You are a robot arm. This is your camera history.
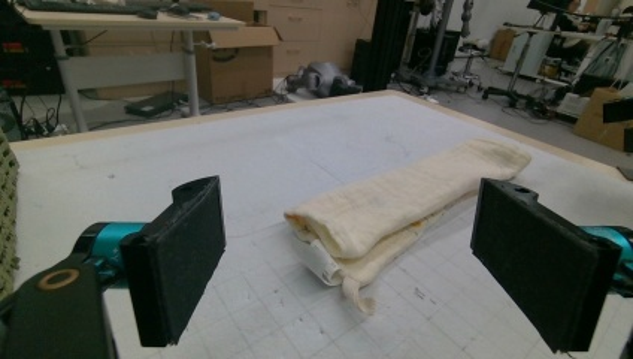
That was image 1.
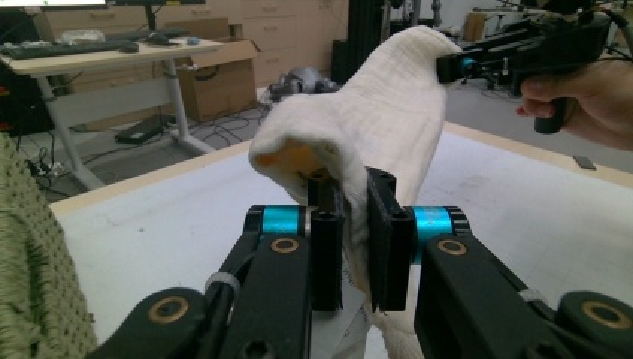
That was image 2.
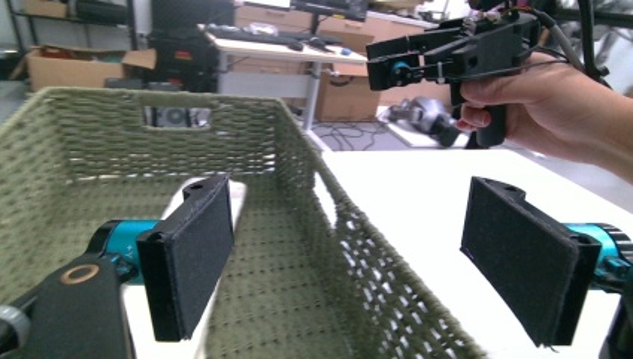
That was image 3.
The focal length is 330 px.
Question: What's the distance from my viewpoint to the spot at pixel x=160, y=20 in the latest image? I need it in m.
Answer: 2.64

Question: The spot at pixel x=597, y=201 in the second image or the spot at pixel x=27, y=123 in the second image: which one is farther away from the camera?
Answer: spot at pixel x=27, y=123 in the second image

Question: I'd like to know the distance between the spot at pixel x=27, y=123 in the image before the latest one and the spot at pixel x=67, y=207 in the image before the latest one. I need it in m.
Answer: 2.40

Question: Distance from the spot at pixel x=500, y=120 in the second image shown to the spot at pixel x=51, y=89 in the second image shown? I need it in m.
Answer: 2.95

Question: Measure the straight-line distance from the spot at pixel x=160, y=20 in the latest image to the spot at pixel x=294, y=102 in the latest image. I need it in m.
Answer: 1.31

